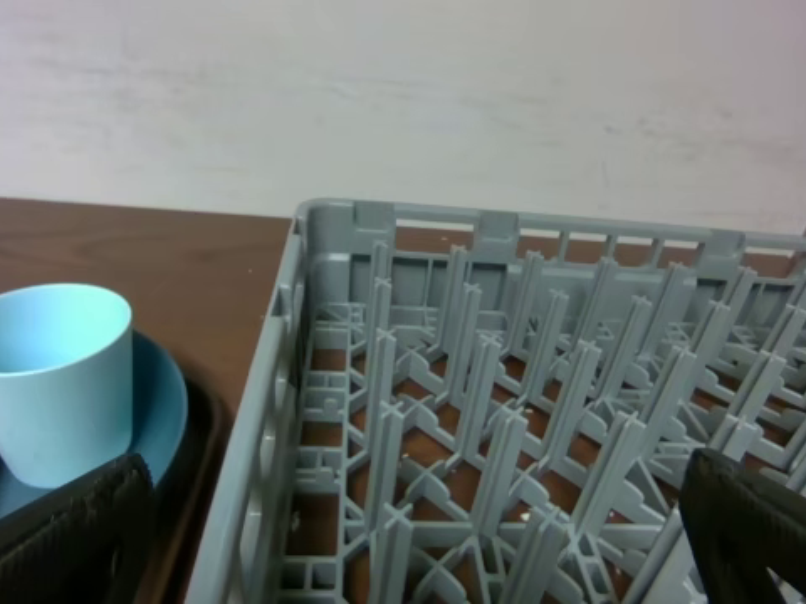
The lateral move that lines the hand up with the light-blue cup is 8 inches to the left.
From the lens, the light-blue cup is about 11 inches away.
